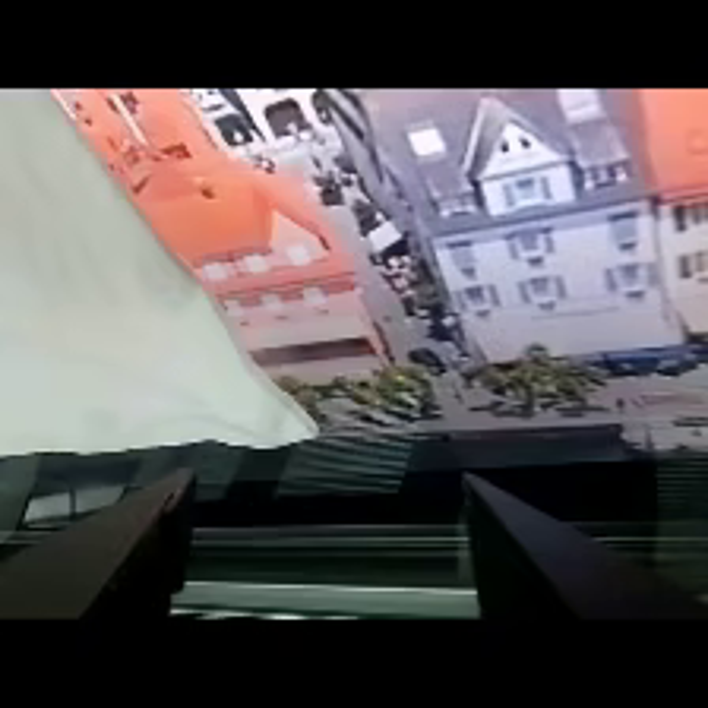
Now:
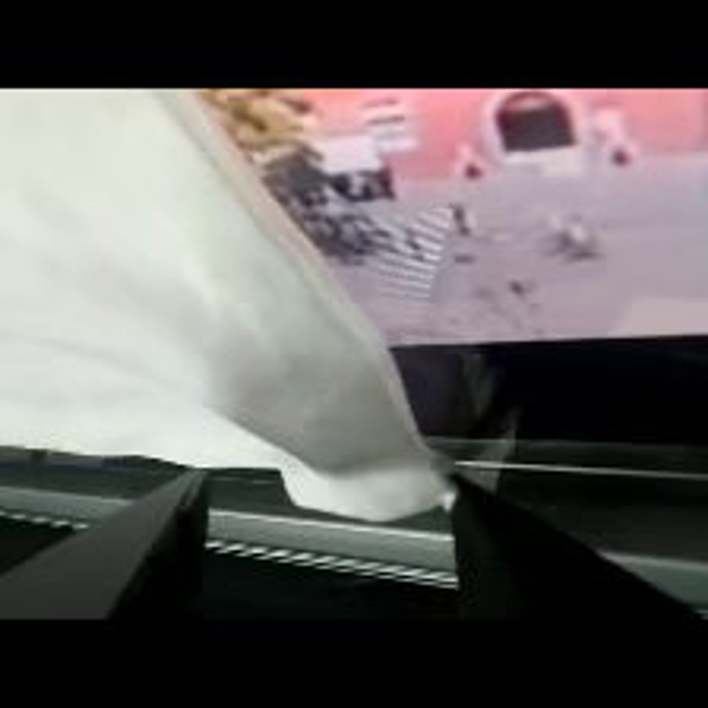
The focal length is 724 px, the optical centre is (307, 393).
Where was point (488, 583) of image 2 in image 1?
on the gripper
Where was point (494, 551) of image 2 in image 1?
on the gripper
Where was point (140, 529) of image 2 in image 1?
on the gripper
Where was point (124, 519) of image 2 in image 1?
on the gripper
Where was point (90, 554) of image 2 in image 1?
on the gripper
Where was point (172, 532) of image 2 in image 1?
on the gripper
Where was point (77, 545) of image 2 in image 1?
on the gripper
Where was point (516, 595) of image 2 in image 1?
on the gripper
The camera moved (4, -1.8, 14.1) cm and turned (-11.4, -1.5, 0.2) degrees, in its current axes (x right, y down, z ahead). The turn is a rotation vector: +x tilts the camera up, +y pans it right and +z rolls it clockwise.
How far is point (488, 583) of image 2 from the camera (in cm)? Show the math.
Match in image 1: it moves with the camera, so can't triangulate
Depth ≈ 13.7 cm
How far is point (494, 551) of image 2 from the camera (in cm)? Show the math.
Match in image 1: it moves with the camera, so can't triangulate
Depth ≈ 13.2 cm
